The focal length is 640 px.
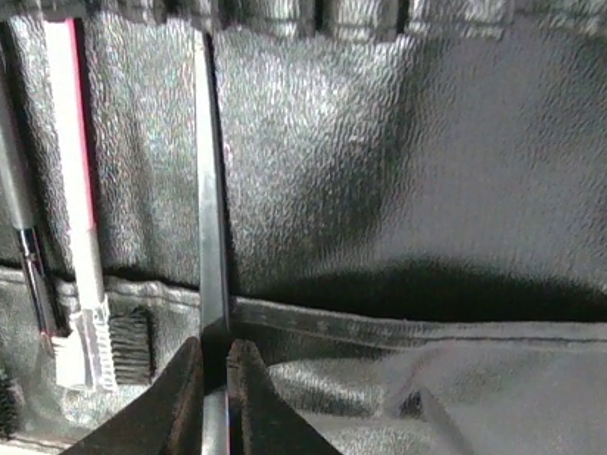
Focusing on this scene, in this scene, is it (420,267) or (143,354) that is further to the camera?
(143,354)

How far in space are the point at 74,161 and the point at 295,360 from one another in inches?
2.60

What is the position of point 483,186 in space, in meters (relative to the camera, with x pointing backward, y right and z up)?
(-0.117, 0.032, 0.007)

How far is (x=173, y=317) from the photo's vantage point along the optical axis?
14.9 centimetres

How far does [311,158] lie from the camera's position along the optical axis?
0.121m

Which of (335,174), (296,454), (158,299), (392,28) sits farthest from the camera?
(158,299)

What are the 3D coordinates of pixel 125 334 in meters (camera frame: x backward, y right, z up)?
(-0.152, -0.044, -0.027)

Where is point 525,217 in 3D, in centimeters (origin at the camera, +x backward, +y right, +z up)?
(-11.9, 4.0, 0.2)

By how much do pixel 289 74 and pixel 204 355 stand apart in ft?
0.186

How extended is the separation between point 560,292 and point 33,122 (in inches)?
4.41

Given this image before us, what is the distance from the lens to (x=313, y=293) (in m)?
0.138

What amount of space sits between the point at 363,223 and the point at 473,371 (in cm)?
4.2

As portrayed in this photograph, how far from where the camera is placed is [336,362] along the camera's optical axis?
14.4 cm

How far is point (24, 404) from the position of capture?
179 millimetres

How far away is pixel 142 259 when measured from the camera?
0.144m

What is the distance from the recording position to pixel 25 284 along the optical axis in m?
0.149

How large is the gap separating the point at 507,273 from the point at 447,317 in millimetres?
16

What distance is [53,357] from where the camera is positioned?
6.14 inches

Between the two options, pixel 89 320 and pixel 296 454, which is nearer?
pixel 296 454

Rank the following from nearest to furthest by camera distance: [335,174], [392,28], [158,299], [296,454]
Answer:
[296,454] → [392,28] → [335,174] → [158,299]

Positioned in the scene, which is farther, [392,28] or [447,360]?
[447,360]

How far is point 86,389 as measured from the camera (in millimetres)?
160

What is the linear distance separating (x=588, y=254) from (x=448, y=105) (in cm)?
3.9
